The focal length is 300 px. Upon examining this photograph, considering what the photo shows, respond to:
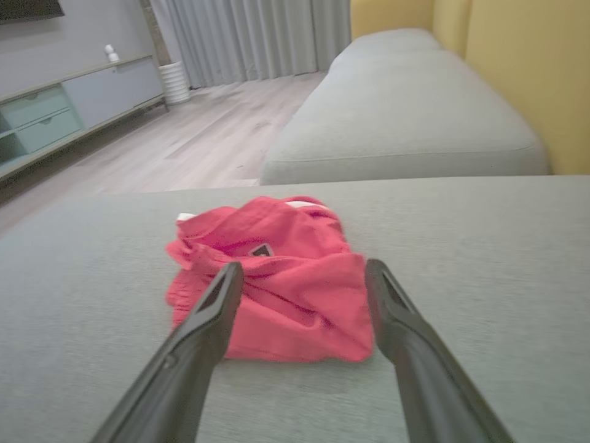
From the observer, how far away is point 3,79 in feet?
6.383

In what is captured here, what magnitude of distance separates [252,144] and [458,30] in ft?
3.851

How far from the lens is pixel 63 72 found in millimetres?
2355

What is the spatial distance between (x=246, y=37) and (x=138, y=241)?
12.808 ft

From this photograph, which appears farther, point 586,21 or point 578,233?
point 586,21

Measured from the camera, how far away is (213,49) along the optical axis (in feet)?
12.353

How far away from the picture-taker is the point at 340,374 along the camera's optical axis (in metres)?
0.193

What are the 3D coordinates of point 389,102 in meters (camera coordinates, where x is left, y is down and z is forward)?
(-0.237, -0.296, 0.773)

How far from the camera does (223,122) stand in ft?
7.863

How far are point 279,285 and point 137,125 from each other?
3183 millimetres

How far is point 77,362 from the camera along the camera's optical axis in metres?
0.242

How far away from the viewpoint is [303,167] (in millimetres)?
645

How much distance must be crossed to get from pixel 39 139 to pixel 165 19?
2.266 m

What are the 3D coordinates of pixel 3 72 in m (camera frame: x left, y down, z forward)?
(1.873, -0.957, 1.949)

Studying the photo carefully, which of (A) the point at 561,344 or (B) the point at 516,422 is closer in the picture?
(B) the point at 516,422

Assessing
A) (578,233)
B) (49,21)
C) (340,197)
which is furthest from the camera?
(49,21)

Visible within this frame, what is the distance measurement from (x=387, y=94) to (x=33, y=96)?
86.72 inches

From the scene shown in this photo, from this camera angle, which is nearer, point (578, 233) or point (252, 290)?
point (252, 290)

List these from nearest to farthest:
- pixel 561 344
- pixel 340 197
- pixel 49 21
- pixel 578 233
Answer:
1. pixel 561 344
2. pixel 578 233
3. pixel 340 197
4. pixel 49 21

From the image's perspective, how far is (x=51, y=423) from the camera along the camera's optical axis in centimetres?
20.5

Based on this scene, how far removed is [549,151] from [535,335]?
1.751 feet

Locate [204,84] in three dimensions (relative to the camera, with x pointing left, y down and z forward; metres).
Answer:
(1.157, -1.744, 4.012)

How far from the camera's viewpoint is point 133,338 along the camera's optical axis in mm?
250
